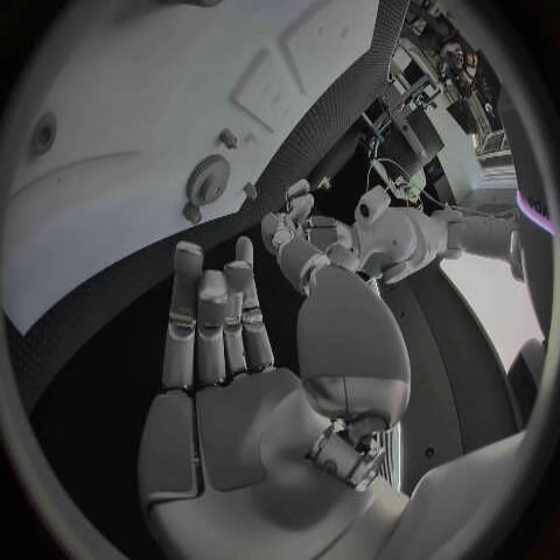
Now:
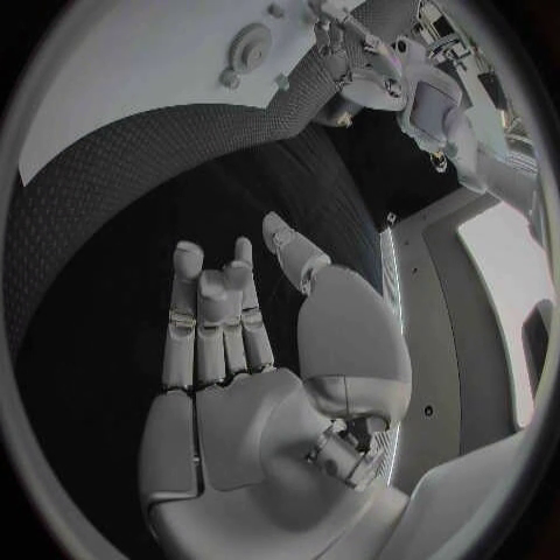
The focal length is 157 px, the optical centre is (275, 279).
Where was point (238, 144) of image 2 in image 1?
[214, 243]
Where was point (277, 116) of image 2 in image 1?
[251, 210]
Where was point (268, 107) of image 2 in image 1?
[241, 210]
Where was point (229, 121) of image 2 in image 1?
[201, 234]
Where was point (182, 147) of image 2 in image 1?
[157, 268]
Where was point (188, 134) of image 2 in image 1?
[161, 258]
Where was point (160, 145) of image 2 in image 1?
[135, 274]
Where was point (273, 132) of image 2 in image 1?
[250, 221]
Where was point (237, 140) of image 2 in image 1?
[212, 242]
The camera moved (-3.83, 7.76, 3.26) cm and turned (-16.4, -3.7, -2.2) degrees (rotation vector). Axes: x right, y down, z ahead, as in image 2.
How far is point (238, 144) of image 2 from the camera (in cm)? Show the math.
Match in image 1: (214, 243)
Lens distortion: too large to triangulate
Depth ≈ 31.9 cm
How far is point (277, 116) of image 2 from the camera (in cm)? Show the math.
Match in image 1: (251, 210)
Lens distortion: too large to triangulate
Depth ≈ 33.4 cm
